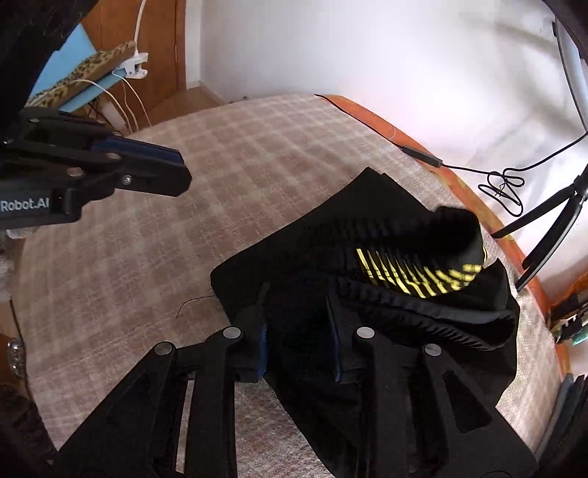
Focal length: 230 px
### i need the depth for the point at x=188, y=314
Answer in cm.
14.5cm

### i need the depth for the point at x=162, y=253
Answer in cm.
17.0cm

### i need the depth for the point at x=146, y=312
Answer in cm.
13.8cm

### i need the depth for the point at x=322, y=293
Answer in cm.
12.9cm

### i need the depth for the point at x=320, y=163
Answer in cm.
26.8cm

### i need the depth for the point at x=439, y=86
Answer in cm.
27.2cm

